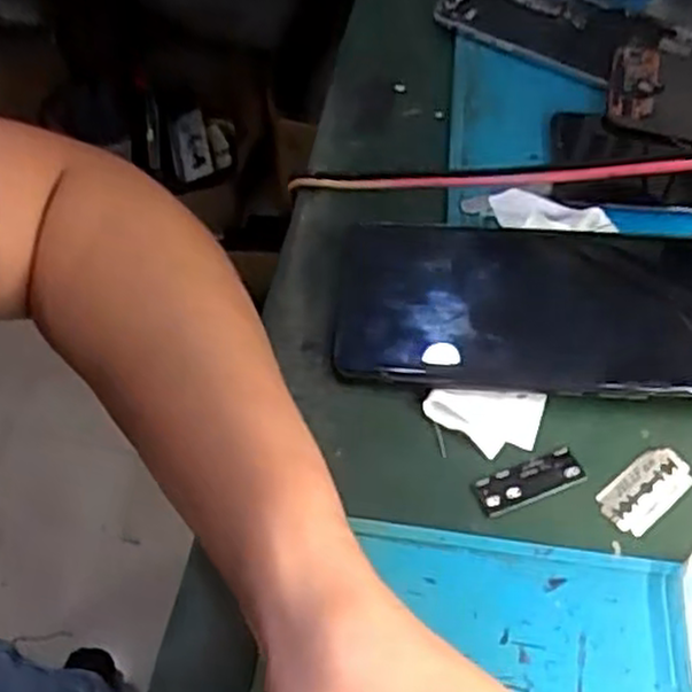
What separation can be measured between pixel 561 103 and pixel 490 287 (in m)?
0.14

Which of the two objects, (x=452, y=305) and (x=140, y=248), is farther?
(x=452, y=305)

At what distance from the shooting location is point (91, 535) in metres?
1.12

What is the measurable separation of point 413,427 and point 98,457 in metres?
0.89

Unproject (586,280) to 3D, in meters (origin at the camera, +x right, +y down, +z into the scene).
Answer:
(0.101, -0.027, 0.360)

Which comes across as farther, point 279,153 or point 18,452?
point 279,153

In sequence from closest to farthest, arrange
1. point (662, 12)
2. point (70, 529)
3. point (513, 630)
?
1. point (513, 630)
2. point (662, 12)
3. point (70, 529)

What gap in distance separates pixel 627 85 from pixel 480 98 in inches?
2.97

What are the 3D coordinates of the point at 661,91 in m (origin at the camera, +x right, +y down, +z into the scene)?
(0.163, -0.131, 0.448)

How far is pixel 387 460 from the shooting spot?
0.34 m

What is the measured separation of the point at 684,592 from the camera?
298 mm

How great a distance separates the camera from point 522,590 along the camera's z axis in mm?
301

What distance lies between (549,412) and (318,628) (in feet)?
0.53

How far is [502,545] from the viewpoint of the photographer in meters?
0.31

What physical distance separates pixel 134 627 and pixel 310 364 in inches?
33.76

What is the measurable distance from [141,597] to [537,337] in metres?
0.90

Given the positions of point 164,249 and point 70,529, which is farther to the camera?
point 70,529

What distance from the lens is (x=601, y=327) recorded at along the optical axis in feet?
1.15

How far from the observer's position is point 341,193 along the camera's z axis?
402 millimetres

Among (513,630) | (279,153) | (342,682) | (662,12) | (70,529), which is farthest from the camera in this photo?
(279,153)

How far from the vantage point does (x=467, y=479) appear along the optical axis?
1.090 ft

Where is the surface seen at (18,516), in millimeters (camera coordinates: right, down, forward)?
(-425, 224, 1138)

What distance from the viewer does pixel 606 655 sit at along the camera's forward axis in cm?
28.8
